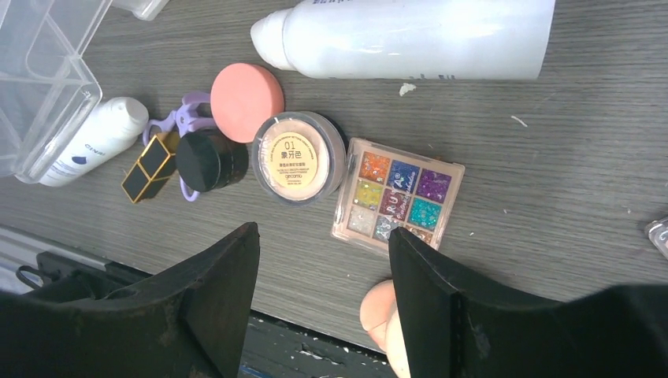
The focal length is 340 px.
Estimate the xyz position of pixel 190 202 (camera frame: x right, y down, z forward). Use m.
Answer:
(-0.126, 0.009, 0.307)

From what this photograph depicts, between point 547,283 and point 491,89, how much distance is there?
11.7cm

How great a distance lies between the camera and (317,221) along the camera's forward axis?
0.253 metres

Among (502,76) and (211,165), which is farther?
(211,165)

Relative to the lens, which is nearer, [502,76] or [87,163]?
[502,76]

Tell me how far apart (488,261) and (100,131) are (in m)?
0.308

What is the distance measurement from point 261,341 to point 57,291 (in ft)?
0.805

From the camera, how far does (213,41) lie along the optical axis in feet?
0.838

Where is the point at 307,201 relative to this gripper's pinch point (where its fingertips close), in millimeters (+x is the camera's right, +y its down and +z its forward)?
(-12, -12, 75)

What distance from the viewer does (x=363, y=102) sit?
0.715 ft

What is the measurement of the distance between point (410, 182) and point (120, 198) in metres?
0.303

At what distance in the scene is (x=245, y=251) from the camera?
4.85 inches

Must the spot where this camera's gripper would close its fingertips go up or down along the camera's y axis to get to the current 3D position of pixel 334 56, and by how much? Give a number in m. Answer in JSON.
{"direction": "up", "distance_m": 0.092}

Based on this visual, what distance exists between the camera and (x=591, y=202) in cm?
17.8

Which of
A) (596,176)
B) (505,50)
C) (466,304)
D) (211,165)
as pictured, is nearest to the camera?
(466,304)

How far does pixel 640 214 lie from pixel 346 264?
0.171 meters

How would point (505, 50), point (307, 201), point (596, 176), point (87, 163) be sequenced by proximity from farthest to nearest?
1. point (87, 163)
2. point (307, 201)
3. point (596, 176)
4. point (505, 50)

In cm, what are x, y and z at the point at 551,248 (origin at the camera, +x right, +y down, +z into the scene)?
(12.5, 3.1, 19.1)

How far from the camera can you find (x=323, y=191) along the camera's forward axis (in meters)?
0.217

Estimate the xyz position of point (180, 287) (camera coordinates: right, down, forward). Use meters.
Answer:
(-0.035, 0.022, 0.079)

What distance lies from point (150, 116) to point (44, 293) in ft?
0.782

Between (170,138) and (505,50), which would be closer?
(505,50)

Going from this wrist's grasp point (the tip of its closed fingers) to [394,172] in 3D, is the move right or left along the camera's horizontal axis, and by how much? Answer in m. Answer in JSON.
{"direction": "right", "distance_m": 0.043}

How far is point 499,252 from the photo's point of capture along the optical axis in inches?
8.01

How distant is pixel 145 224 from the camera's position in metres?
0.343

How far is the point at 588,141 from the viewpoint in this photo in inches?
6.79

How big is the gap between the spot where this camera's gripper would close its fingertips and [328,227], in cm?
10.2
